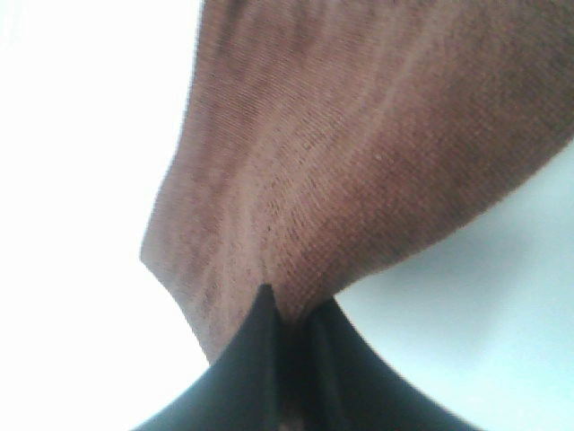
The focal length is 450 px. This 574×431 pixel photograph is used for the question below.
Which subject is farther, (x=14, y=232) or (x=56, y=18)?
(x=14, y=232)

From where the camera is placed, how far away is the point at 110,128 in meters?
0.264

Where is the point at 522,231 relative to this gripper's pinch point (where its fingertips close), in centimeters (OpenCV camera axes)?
(9.4, -1.9, 6.1)

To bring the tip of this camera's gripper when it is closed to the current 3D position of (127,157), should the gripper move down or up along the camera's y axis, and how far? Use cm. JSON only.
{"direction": "up", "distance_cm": 5.6}

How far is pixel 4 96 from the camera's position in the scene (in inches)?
11.63

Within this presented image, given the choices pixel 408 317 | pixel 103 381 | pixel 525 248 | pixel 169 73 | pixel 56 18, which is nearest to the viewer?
pixel 525 248

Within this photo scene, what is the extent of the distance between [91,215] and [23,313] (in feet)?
0.344

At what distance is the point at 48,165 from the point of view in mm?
289

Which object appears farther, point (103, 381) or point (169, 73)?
point (103, 381)

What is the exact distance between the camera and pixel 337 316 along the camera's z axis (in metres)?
0.097

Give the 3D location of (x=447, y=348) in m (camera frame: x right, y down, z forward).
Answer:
(0.071, 0.066, 0.202)

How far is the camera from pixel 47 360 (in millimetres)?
319

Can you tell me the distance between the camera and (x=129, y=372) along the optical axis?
288mm

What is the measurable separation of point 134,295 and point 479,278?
19.6 cm

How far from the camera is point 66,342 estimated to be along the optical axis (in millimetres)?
308

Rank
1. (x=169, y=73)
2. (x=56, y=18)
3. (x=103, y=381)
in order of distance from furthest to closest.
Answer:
(x=103, y=381) → (x=56, y=18) → (x=169, y=73)

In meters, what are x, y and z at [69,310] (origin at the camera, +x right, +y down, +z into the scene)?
(-0.145, 0.073, 0.302)

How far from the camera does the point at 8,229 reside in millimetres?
314

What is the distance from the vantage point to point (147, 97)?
0.250 meters

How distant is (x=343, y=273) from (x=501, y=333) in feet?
0.383

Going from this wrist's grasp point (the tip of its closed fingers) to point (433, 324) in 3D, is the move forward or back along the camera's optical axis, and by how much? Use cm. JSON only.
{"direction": "forward", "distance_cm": 8.2}

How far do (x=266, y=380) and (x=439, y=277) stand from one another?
142 mm

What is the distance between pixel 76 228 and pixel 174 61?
128 mm

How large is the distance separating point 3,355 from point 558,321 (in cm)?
36.1

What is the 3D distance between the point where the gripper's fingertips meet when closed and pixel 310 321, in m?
0.026

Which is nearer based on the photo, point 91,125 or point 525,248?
point 525,248

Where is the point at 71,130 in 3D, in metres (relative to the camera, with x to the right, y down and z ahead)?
(-0.132, -0.043, 0.277)
